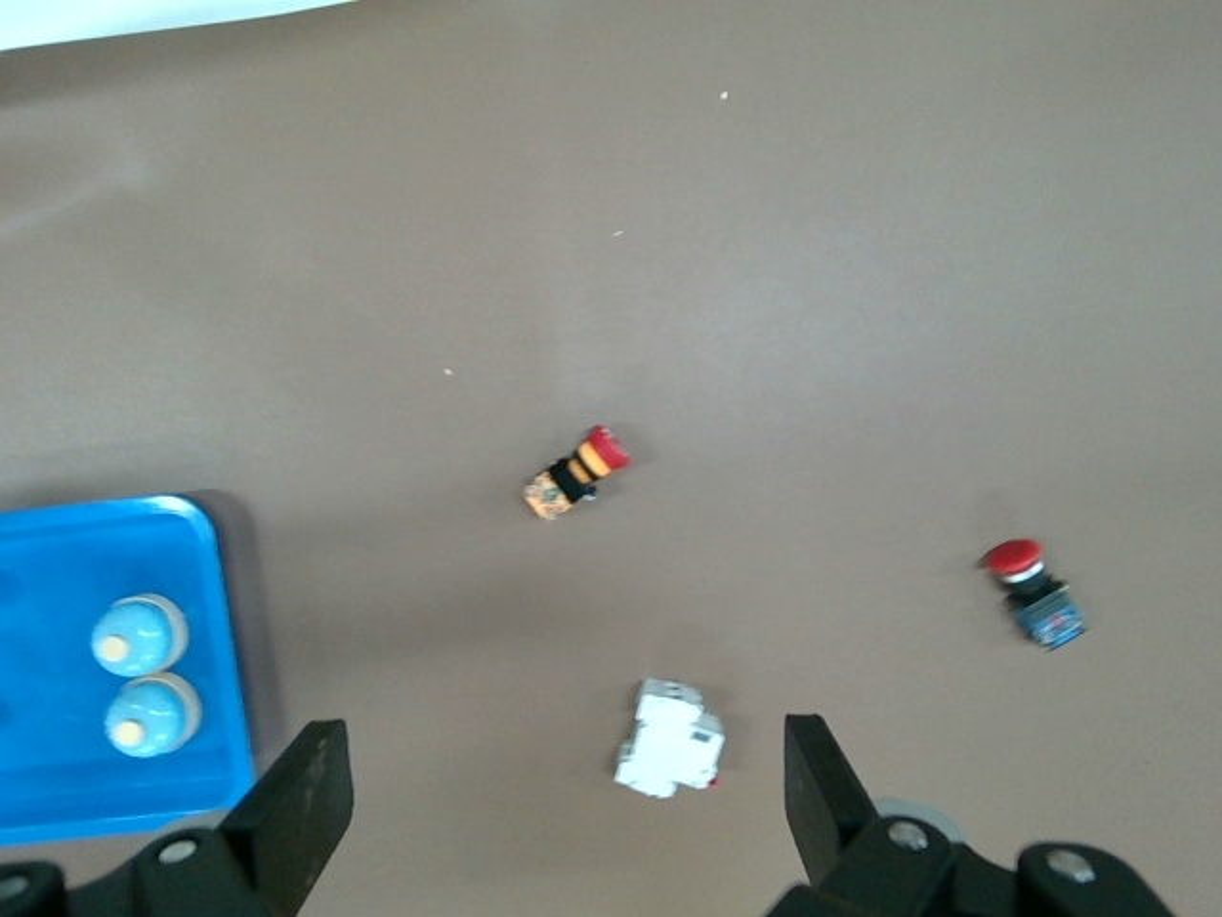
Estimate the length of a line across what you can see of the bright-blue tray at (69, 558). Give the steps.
Actual size ≈ 26.6 cm
Opposite edges: (94, 502), (129, 831)
Size in pixels = √((129 - 94)² + (831 - 502)²) = 331 px
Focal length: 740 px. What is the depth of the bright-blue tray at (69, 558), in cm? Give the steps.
Depth = focal length × actual size / size in pixels = 740 × 26.6 / 331 = 59.5 cm
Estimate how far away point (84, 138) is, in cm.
56.7
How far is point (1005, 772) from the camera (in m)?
0.583
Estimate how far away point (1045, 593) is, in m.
0.543
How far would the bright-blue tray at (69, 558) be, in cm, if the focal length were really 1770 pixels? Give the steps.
Depth = focal length × actual size / size in pixels = 1770 × 26.6 / 331 = 142.2 cm
